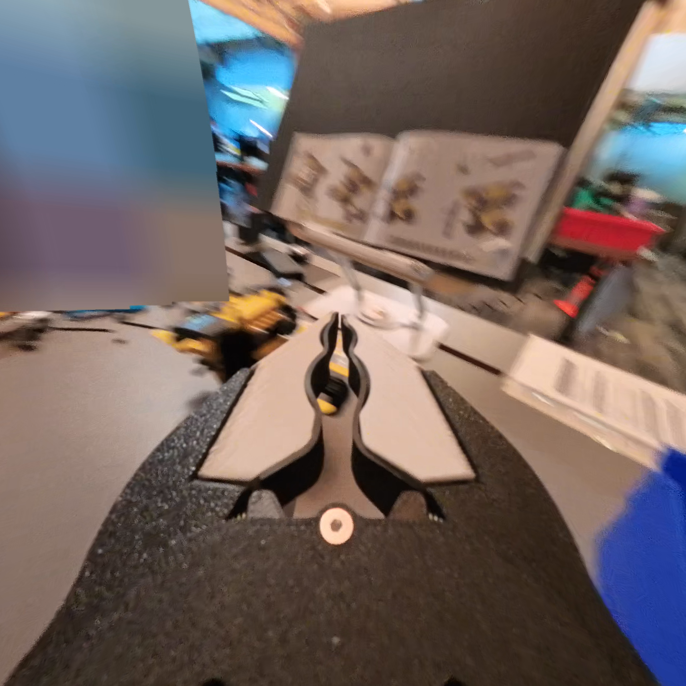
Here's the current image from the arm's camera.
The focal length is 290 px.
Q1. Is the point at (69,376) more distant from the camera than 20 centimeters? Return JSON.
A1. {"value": true}

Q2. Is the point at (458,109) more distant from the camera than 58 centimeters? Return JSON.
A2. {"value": false}

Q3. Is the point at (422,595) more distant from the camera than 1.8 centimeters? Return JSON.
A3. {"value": true}

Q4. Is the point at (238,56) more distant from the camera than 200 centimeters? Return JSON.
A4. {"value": true}

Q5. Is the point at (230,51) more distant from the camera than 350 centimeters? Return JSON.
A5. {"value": true}

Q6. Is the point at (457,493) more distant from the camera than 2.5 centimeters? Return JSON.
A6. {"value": true}

